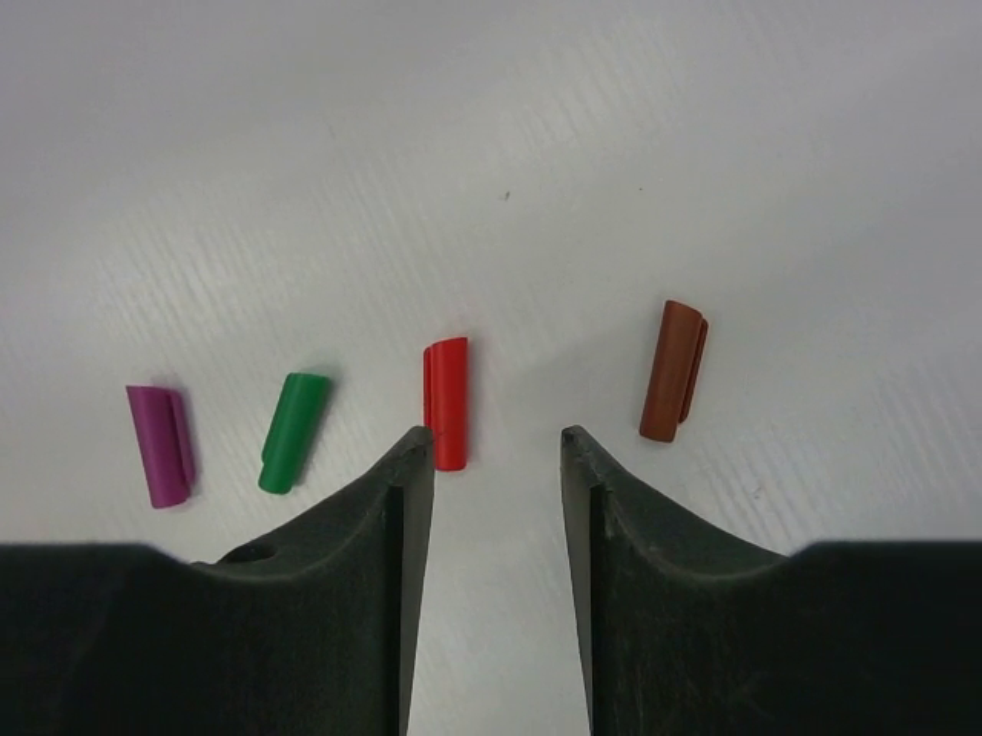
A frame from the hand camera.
Operator: Under 8 cm from my fingertips to the purple cap near column 158, row 407? Reply YES or NO.
Robot: NO
Operator: Forward gap along the gripper's pointing direction between gripper tips and the green cap near column 304, row 391 in cm?
Robot: 3.4
Operator: Is the green cap near column 304, row 391 to the gripper's left or to its right?
Robot: left
